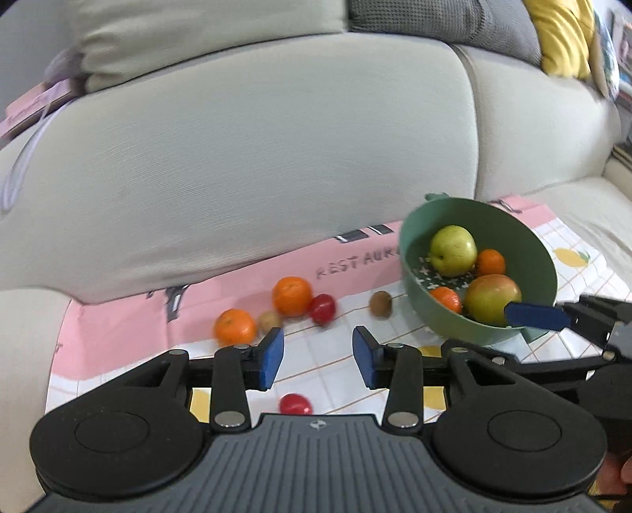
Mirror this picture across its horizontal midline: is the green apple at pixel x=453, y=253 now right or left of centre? right
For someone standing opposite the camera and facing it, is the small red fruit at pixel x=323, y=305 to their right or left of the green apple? right
